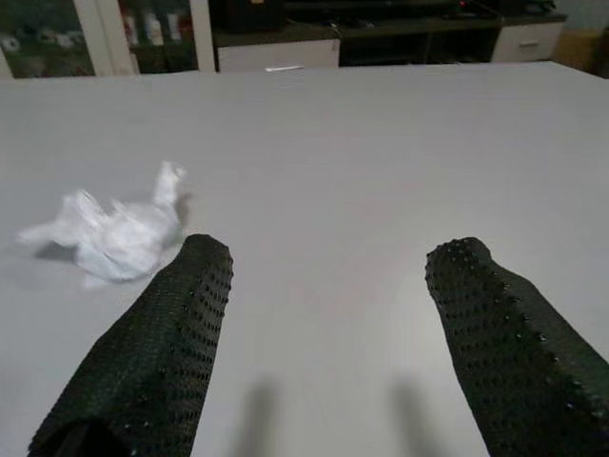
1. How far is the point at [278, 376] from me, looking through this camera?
about 7.1 inches
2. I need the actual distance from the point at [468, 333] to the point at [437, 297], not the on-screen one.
about 0.7 inches
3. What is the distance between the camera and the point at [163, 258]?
about 9.8 inches
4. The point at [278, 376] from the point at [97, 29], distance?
about 50.0 inches
